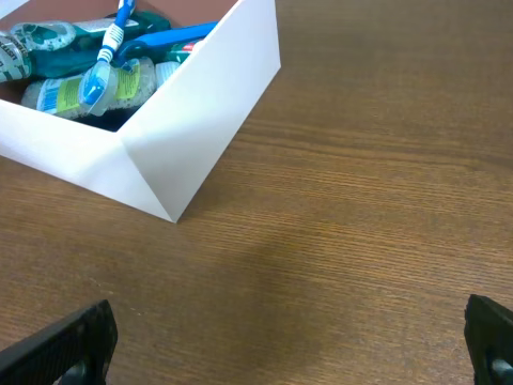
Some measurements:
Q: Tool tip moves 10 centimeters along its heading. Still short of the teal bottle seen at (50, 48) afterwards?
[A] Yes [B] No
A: A
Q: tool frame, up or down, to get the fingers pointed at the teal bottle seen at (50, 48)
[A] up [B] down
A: A
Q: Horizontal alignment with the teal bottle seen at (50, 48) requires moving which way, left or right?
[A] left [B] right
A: A
